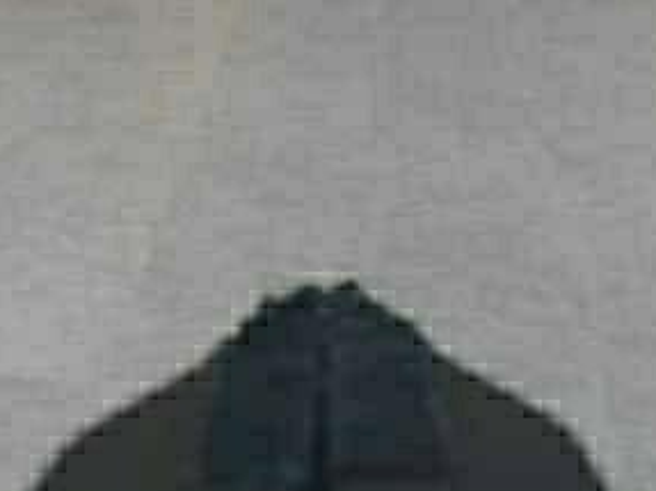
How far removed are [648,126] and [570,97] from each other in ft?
0.795

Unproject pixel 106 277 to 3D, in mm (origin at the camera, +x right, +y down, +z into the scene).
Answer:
(-402, 58, 2712)

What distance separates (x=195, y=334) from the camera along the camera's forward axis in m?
2.504

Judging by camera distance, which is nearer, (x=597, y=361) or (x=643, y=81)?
(x=597, y=361)

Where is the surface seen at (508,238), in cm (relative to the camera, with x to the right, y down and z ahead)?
(34.7, -1.3, 284.7)

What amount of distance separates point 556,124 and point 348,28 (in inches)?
33.88

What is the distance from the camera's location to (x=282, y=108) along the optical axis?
11.419 feet

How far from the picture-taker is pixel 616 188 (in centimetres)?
305.8

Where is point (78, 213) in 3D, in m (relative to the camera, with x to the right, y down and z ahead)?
(-0.492, -0.063, 2.958)

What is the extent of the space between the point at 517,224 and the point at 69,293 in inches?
34.30

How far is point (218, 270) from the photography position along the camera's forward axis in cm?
272.6

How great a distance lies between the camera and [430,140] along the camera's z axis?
129.92 inches

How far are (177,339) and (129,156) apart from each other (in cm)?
81.2

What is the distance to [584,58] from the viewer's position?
3803 millimetres

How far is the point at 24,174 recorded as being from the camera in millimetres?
3140

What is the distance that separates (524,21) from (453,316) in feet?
5.644

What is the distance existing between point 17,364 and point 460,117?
1370mm

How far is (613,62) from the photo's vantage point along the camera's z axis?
3.784 meters

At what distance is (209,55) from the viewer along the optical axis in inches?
150.26

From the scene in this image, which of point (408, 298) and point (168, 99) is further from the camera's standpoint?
point (168, 99)

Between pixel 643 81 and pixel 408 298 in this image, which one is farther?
pixel 643 81
